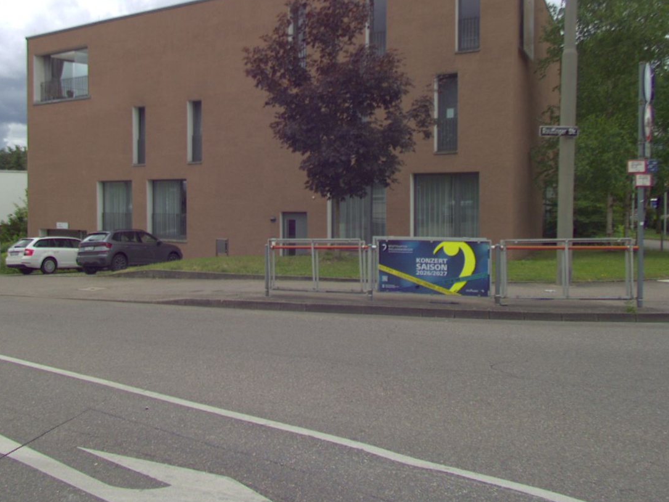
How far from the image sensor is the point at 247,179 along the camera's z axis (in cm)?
2400

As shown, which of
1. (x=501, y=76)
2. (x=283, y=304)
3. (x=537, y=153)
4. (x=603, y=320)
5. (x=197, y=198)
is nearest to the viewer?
(x=603, y=320)

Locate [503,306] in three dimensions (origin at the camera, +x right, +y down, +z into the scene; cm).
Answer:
(261, 84, 1025)

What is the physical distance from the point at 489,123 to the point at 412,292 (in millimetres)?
11126

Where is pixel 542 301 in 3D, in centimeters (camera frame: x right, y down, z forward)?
(330, 78, 1060)

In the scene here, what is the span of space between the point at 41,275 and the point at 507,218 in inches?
678

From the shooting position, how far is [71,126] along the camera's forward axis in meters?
27.9

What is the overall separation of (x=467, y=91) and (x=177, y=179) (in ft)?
40.0

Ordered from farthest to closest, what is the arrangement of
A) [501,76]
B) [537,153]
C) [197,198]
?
[197,198]
[537,153]
[501,76]

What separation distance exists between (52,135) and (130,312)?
68.7 ft

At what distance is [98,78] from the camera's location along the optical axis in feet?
88.5

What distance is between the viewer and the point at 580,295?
10.3m

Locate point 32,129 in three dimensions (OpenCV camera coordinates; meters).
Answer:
(-15.23, -5.91, 29.02)

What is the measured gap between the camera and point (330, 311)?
10.7m

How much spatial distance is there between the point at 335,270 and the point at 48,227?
19.7m

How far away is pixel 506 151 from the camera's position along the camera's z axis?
20.1m

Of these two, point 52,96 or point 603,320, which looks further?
point 52,96

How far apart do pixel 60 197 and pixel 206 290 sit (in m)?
18.4

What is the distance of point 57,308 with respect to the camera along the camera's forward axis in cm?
1220

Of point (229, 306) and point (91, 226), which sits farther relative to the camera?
point (91, 226)

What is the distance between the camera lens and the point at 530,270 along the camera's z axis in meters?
15.0

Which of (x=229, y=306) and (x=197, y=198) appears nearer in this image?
(x=229, y=306)

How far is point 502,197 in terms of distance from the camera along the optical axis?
2024 cm
